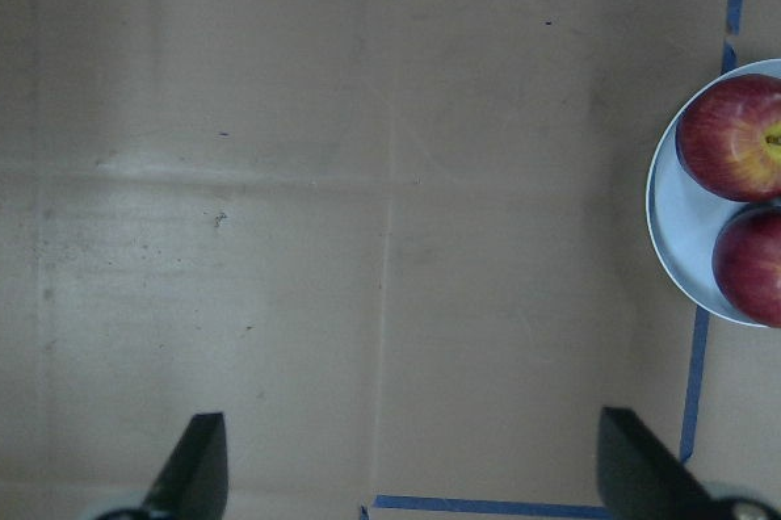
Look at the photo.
The left/right gap between the gripper fingers and the apple located at (730, 126) measures 20.0 cm to the right.
From the lens, the apple located at (730, 126) is about 35.4 cm away.
